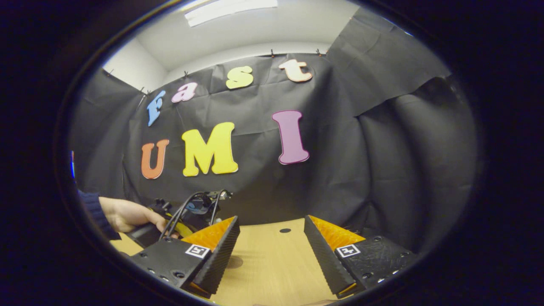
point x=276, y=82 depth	77 cm
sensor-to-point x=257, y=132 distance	70 cm
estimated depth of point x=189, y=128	74 cm
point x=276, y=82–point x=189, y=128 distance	66 cm
